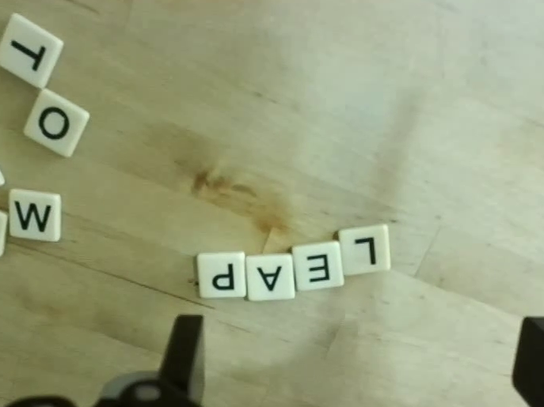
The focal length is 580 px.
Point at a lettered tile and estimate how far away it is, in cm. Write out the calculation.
Pixel: (31, 47)
Opposite edges: (3, 36), (54, 66)
Size in the image = sqrt((54 - 3)^2 + (66 - 36)^2) = 59 px
Real size ≈ 2.0 cm
Distance from the camera = focal length * real size / size in the image = 580 * 2.0 / 59 = 19.7 cm
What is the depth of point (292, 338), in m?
0.245
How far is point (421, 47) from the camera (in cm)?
20.3
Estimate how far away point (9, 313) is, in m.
0.244
